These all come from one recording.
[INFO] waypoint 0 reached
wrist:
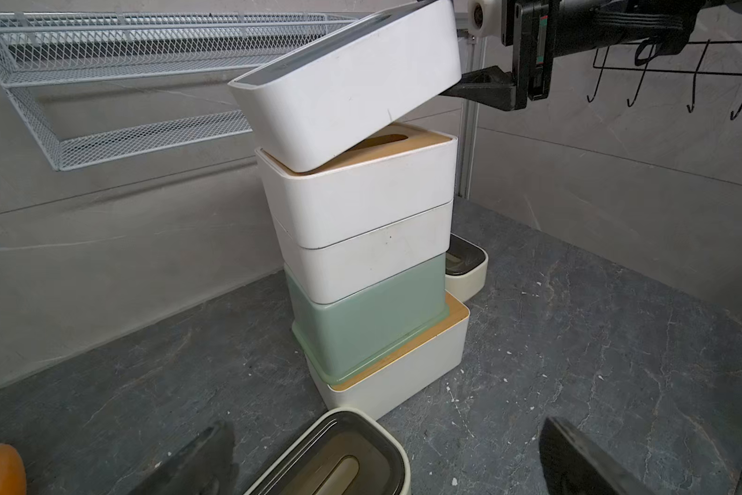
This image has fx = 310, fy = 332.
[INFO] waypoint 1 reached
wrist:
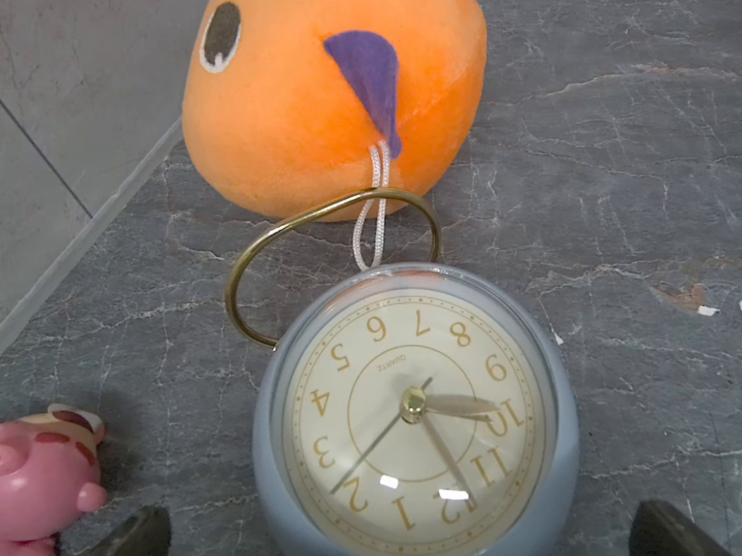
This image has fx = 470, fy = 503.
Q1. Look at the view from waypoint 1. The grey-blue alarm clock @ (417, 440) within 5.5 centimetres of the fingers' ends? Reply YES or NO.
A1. YES

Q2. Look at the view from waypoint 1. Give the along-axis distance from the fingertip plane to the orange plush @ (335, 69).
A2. Roughly 9.3 centimetres ahead of the tips.

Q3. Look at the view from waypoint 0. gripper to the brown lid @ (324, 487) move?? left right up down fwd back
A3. It needs 6.1 centimetres to the left, 22.1 centimetres down and 11.4 centimetres forward.

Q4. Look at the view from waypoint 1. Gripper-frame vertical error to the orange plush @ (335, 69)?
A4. It's 7.5 centimetres up.

